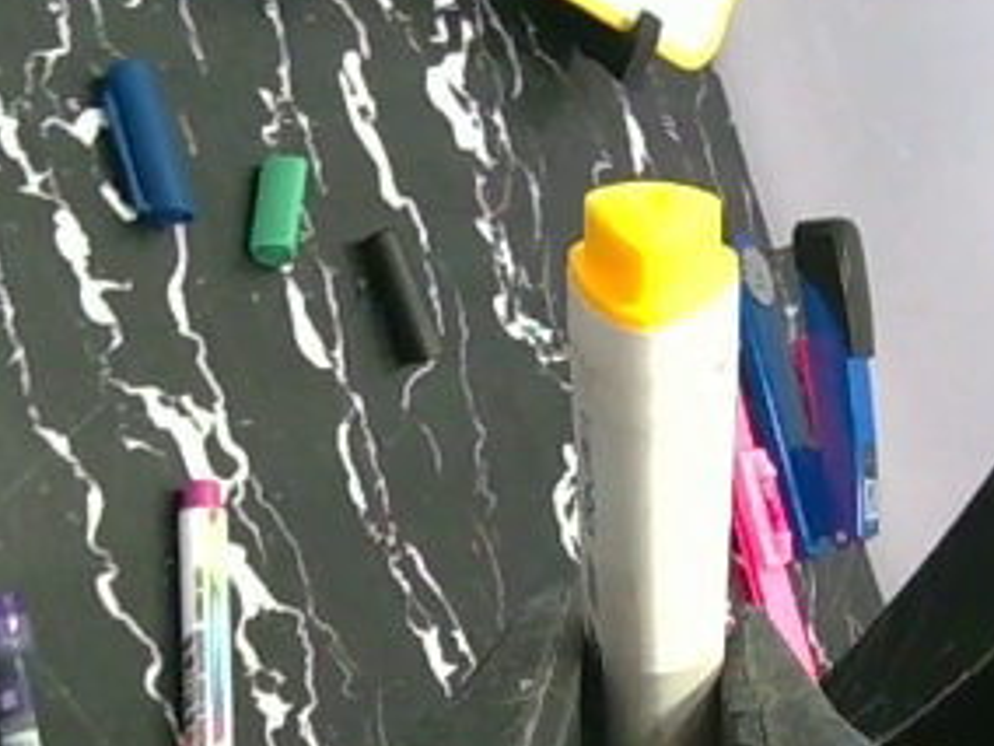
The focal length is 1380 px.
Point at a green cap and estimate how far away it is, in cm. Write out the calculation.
Position in the image: (281, 190)
Opposite edges: (272, 268), (285, 157)
Span in the image = sqrt((285 - 272)**2 + (268 - 157)**2) = 112 px
Physical span ~ 3.2 cm
Distance = focal length * physical span / span in the image = 1380 * 3.2 / 112 = 39.4 cm
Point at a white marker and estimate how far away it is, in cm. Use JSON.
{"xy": [652, 260], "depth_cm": 10.7}
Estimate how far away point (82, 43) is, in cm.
34.4
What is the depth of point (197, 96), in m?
0.375
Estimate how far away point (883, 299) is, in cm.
71.7
